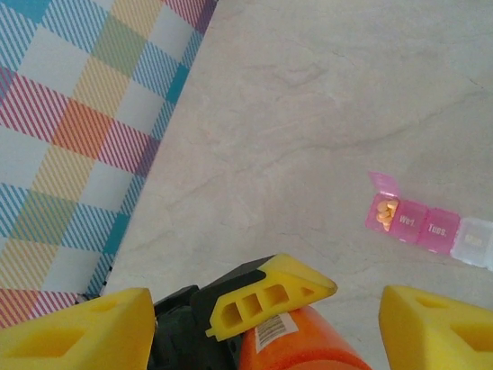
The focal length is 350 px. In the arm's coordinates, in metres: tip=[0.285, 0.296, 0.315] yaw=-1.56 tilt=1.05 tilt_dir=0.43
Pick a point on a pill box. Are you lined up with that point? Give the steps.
Pill box: pixel (450, 234)
Where the gripper would land if lowered straight down: (458, 330)
Offset right in the image ≈ 0.014 m (as if seen from straight overhead; perspective puts the point's pixel left of the landing spot)
Offset up in the image ≈ 0.080 m
Image right, in the arm's axes = (cos(yaw), sin(yaw)) = (cos(-1.56), sin(-1.56)) = (0.011, -1.000)
Image up, in the arm's axes = (-sin(yaw), cos(yaw)) = (1.000, 0.011)
Move = offset right × image right + offset up × image up = 0.014 × (0.011, -1.000) + 0.080 × (1.000, 0.011) = (0.080, -0.013) m
Goal = tip + move = (0.285, 0.296) + (0.080, -0.013) = (0.365, 0.283) m
Length of the move = √(0.080² + (-0.013)²) = 0.081 m
Lined up (within 0.02 m)? 0.081 ≥ 0.02, so no
